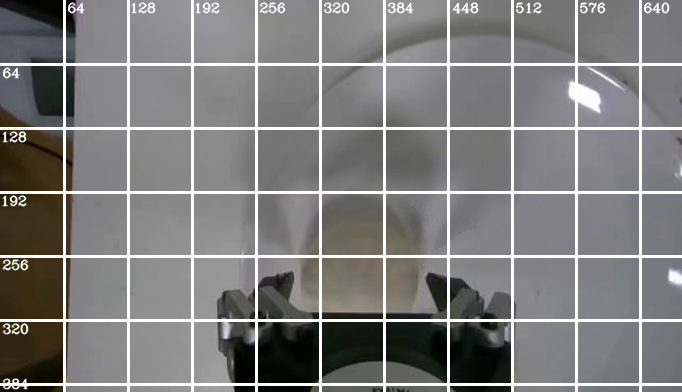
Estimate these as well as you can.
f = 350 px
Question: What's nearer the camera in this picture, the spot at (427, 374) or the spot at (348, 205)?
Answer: the spot at (427, 374)

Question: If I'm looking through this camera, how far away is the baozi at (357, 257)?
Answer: 22.5 cm

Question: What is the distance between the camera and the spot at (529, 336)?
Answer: 25.7 cm

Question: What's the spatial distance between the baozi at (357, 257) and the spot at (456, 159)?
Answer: 10.0 cm

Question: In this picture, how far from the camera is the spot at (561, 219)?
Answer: 25.3 cm

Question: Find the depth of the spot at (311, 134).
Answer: 23.1 cm

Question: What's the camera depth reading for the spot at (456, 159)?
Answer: 24.9 cm

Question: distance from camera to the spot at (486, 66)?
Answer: 23.0 cm

